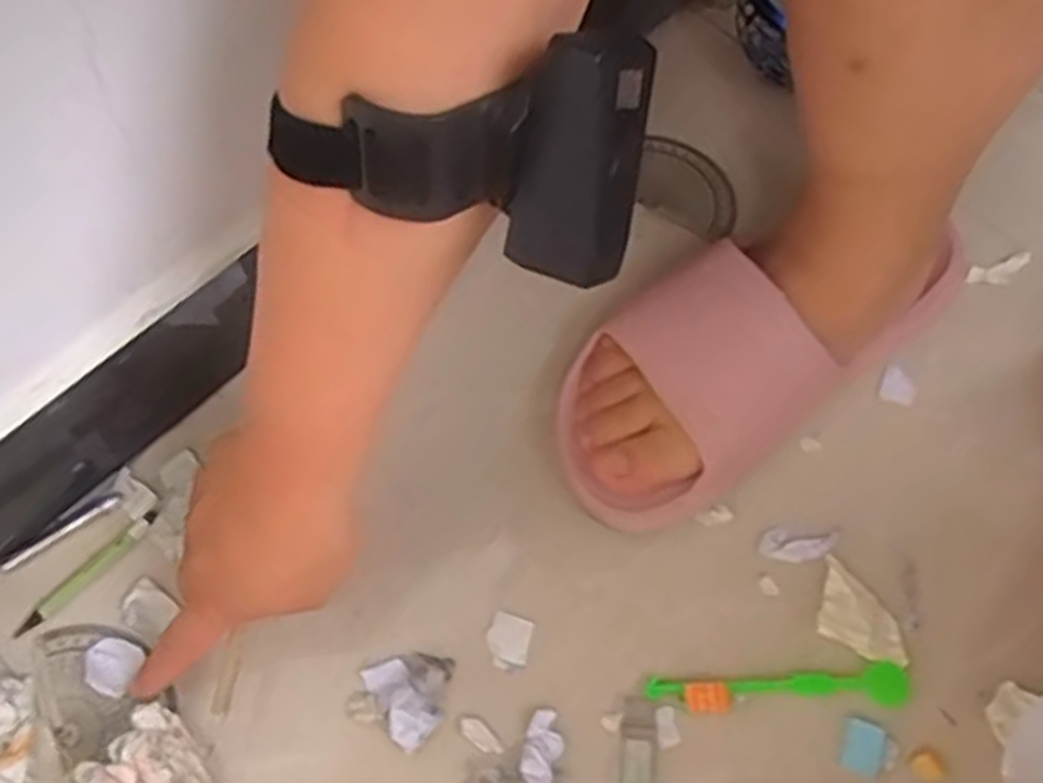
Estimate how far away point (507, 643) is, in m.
0.451
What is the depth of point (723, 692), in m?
0.434
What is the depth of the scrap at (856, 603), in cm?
45.5
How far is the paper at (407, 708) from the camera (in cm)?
44.1
